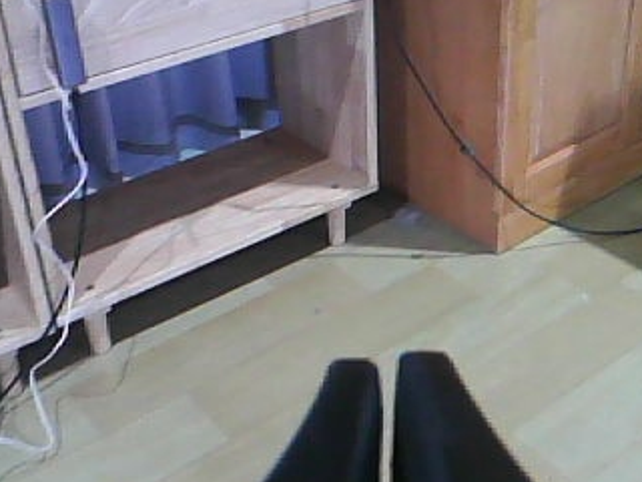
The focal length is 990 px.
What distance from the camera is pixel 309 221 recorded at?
6.068 ft

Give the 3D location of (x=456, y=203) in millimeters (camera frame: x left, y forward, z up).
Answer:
(-243, 1758, 66)

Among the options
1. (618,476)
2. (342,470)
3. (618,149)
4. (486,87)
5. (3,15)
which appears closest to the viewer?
(342,470)

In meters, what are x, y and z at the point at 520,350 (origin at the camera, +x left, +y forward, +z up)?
(-0.301, 1.490, -0.166)

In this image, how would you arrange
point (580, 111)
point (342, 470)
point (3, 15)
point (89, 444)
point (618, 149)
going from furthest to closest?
point (618, 149), point (580, 111), point (89, 444), point (3, 15), point (342, 470)

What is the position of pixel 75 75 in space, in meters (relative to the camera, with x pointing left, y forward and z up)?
(0.310, 1.270, 0.210)

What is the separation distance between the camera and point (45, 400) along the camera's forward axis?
1.487 meters

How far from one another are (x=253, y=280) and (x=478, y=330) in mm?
403

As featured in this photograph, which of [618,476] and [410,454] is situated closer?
[410,454]

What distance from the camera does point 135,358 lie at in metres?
1.555

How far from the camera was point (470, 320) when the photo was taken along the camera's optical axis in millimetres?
1559

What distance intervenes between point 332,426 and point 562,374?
4.662ft

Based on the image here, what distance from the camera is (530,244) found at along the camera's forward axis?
1.729 m

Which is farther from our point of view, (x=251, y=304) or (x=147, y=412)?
(x=251, y=304)

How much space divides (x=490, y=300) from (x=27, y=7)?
2.740 feet

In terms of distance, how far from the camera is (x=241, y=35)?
1.421 metres

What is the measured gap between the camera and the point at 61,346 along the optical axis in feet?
5.104

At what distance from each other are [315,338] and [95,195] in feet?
1.476

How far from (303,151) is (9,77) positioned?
691 millimetres

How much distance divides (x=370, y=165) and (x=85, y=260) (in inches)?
19.47

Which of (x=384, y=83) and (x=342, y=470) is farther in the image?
(x=384, y=83)

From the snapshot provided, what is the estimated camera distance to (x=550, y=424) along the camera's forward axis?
1.363 metres

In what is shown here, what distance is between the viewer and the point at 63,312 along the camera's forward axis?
1449 millimetres
